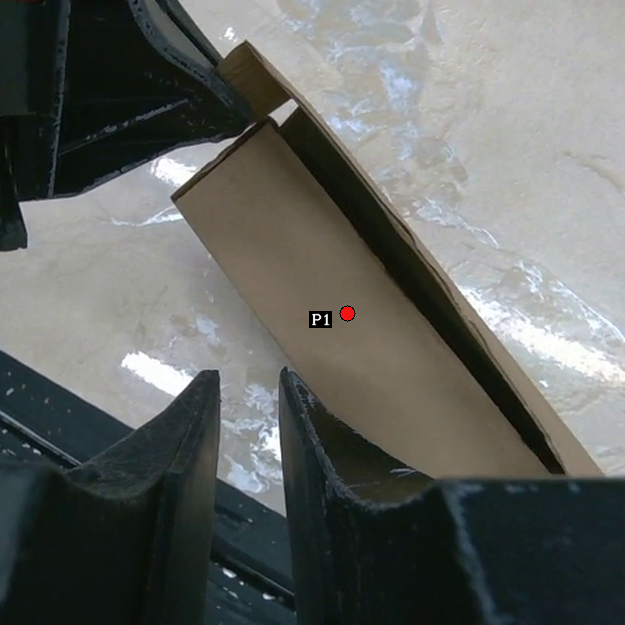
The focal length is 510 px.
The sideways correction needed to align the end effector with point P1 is 0.036m to the right.
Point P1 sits 0.189m from the camera.
